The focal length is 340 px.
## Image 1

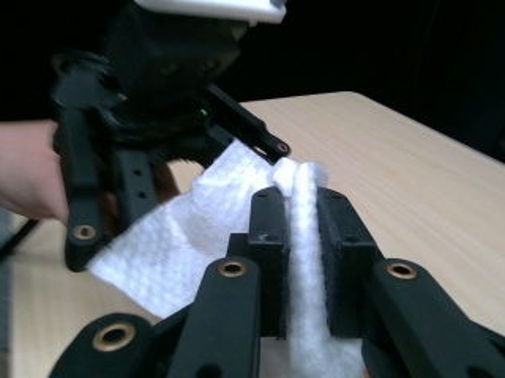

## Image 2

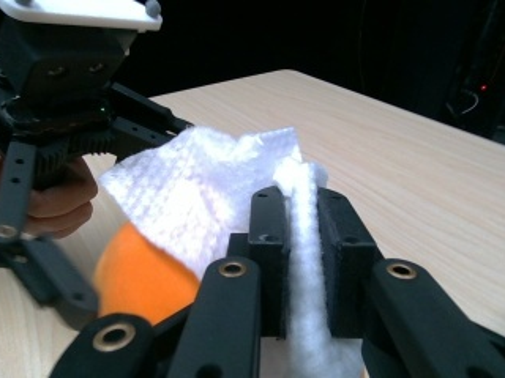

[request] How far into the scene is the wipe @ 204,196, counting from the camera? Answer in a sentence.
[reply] The wipe @ 204,196 has a depth from the camera of 115 millimeters.
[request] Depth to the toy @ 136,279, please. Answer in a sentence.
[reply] The depth of the toy @ 136,279 is 106 millimeters.
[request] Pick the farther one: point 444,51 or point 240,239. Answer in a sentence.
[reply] Looking at point 444,51 and point 240,239, the one further back is point 444,51.
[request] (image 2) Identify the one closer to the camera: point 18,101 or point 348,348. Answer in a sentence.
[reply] Looking at point 18,101 and point 348,348, the camera sits closer to point 348,348.
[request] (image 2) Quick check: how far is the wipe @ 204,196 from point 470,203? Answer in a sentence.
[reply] distance from the wipe @ 204,196 to point 470,203 is roughly 332 millimeters
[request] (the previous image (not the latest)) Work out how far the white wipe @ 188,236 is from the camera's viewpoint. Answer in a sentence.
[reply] The range from the camera to the white wipe @ 188,236 is 105 millimeters.
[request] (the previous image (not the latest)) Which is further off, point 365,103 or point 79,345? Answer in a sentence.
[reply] Of point 365,103 and point 79,345, the one farther from the camera is point 365,103.
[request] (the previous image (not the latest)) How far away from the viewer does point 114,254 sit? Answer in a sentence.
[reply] The z-distance from the camera to point 114,254 is 100 millimeters.
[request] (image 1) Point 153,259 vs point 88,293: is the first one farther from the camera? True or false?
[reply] false
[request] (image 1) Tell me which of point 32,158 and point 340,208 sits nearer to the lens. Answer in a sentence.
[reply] The nearer to the camera, of point 32,158 and point 340,208, is point 340,208.
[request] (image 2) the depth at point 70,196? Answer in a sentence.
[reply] The camera is separated from point 70,196 by 204 millimeters.
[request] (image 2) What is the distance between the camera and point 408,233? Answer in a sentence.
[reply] In camera coordinates, point 408,233 has a depth of 306 millimeters.
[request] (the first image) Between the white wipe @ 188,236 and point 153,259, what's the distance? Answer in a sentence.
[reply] The 3D distance between the white wipe @ 188,236 and point 153,259 comes to 12 millimeters.
